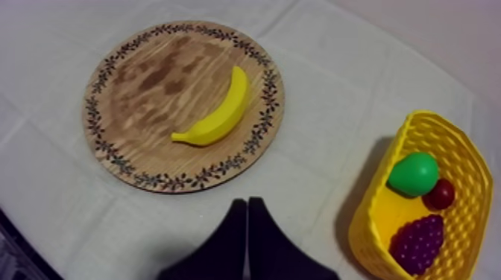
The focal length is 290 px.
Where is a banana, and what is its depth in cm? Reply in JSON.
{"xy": [216, 115], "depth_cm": 36.8}
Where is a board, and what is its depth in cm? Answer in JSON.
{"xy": [142, 82], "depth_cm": 41.5}
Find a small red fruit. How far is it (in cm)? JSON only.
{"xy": [440, 193], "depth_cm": 35.8}
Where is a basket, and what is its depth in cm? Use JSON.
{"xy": [455, 141], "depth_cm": 34.4}
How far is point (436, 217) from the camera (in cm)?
34.8
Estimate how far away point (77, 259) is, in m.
0.292
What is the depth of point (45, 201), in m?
0.315
